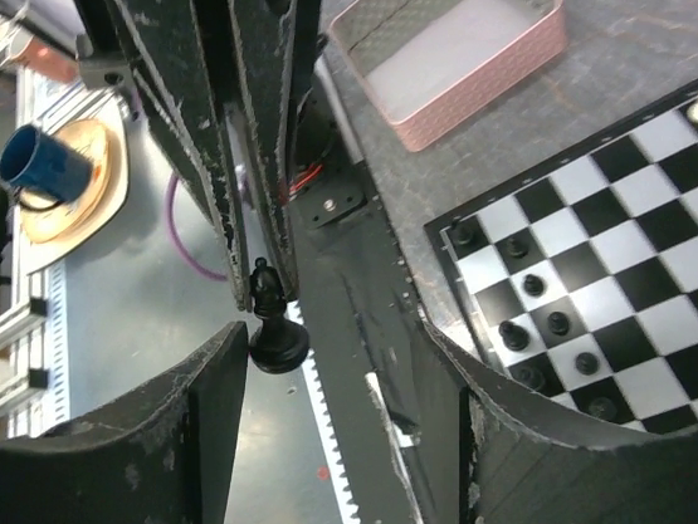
Operator: Determine whether pixel (x=442, y=403) is located at a distance greater than 2 in from the camera. True or false?
Robot: true
Operator: Determine whether pixel (x=86, y=191) is located at a distance greater than 14 in from the camera. True or false?
Robot: true
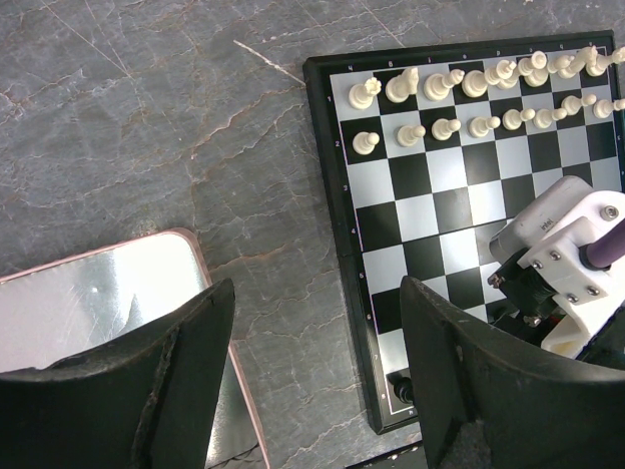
Operator: Determine whether pixel (x=296, y=19) is located at a distance greater than 20 in from the camera. True or false?
Robot: false
Operator: Determine whether pixel (x=306, y=211) is located at a distance greater than 5 in from the camera. True or false?
Robot: true
